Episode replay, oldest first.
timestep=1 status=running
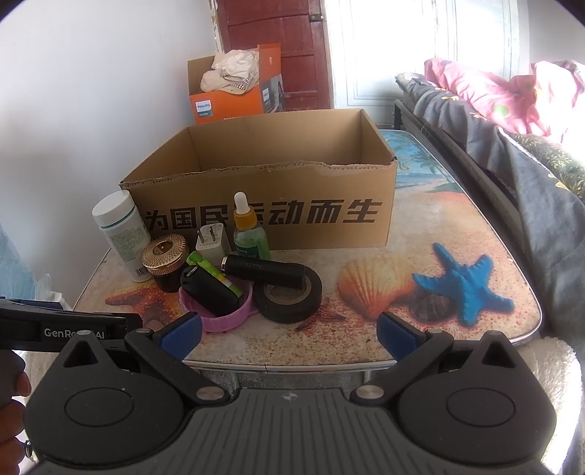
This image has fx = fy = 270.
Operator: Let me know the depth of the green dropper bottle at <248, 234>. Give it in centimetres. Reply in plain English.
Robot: Roughly 30.3 cm from the viewpoint.
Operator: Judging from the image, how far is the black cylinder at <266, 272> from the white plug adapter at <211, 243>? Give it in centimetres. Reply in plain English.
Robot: About 8.1 cm.
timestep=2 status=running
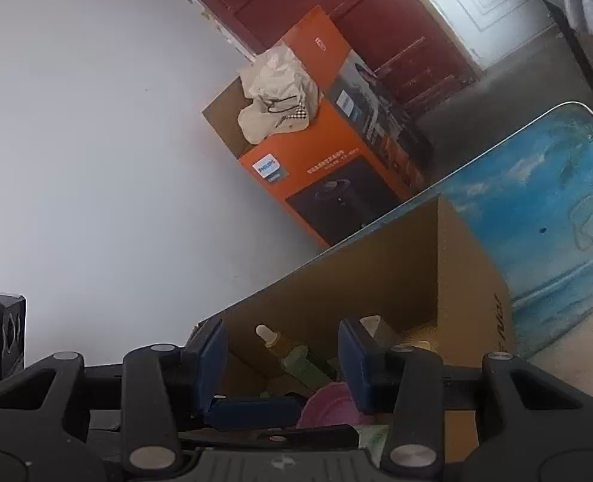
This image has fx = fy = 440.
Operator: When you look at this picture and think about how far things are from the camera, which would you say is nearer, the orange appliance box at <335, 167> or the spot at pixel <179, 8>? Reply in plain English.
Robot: The orange appliance box at <335, 167> is nearer.
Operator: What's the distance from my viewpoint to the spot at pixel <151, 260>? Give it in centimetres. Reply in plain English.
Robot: 118.6 cm or so.
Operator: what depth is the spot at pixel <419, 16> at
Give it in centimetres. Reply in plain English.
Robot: 168.0 cm.
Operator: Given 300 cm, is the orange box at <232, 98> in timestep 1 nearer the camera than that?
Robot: Yes.
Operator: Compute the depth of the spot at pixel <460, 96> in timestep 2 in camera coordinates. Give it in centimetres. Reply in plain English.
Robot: Close to 178.3 cm.
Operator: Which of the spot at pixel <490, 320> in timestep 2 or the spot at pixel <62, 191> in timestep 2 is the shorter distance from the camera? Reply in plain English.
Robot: Pretty sure it's the spot at pixel <490, 320> in timestep 2.
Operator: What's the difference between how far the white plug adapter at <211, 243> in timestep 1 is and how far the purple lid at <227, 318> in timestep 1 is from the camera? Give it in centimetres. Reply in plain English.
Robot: Around 4.7 cm, I think.
